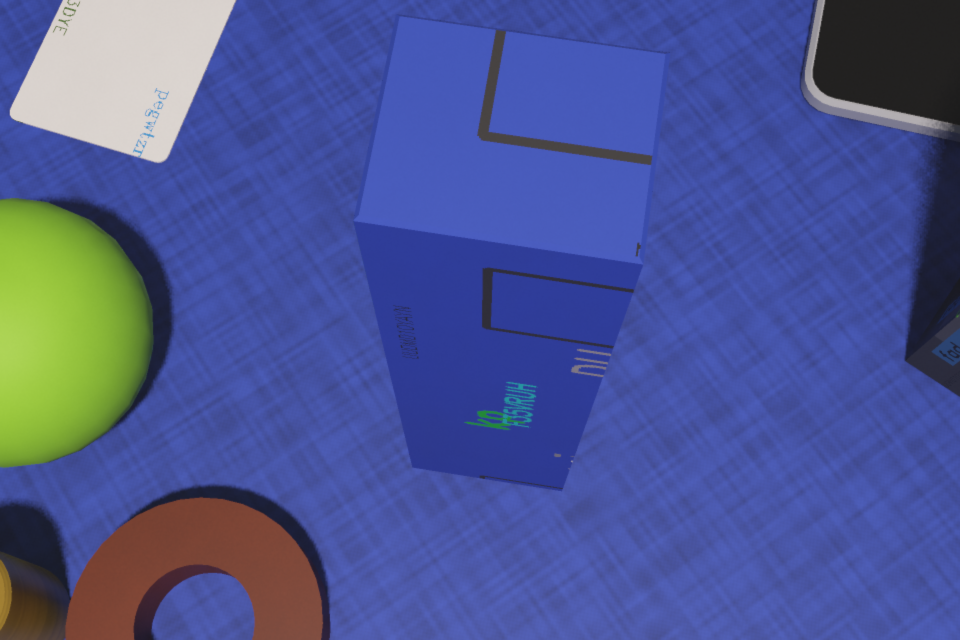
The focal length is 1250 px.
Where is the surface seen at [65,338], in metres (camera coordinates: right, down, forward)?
(-0.104, 0.005, 0.313)

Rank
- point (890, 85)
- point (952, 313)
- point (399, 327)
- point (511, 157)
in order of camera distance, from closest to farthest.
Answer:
1. point (511, 157)
2. point (399, 327)
3. point (952, 313)
4. point (890, 85)

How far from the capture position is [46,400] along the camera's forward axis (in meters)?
0.314

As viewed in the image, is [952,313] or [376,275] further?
[952,313]

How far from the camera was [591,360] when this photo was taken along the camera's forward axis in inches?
9.26

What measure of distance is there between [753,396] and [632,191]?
196 millimetres

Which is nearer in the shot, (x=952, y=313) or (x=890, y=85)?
(x=952, y=313)

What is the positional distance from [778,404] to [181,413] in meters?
0.176

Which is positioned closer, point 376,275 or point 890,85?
point 376,275

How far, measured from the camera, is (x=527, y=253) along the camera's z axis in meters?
0.189

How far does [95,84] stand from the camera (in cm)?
40.2

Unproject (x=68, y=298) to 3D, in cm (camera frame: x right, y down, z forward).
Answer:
(-10.4, -0.5, 31.5)

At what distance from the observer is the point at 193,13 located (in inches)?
16.14

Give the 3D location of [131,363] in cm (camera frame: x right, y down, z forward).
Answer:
(-9.2, 1.2, 33.1)

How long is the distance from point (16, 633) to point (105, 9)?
205 mm

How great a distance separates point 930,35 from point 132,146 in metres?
0.257

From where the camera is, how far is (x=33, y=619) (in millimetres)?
320

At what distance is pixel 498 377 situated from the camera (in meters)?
0.257

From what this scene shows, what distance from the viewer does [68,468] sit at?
0.363m

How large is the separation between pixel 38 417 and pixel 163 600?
69mm

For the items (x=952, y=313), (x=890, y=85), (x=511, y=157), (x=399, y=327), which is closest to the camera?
(x=511, y=157)

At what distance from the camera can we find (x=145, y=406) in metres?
0.369

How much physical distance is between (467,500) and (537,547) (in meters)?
0.024
